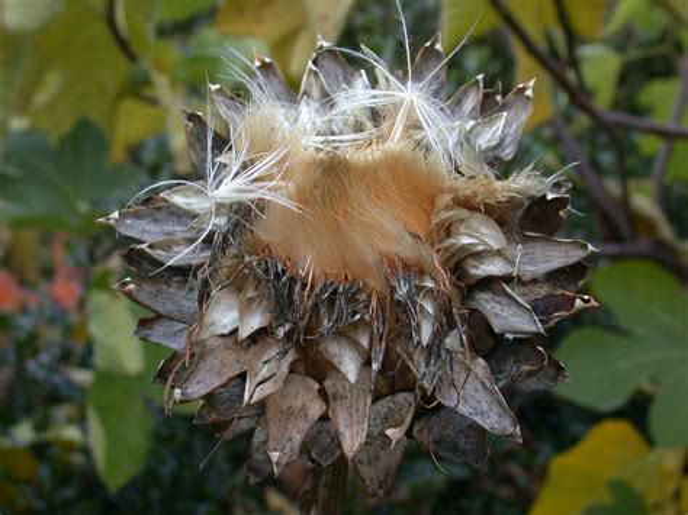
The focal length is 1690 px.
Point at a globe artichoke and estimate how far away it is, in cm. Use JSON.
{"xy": [357, 267], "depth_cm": 40.3}
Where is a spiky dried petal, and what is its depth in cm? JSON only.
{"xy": [381, 443], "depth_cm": 40.5}
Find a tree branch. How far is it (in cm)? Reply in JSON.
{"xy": [591, 180], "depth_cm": 67.5}
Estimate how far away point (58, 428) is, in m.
0.713
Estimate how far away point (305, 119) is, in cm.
42.0
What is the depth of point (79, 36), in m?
0.597
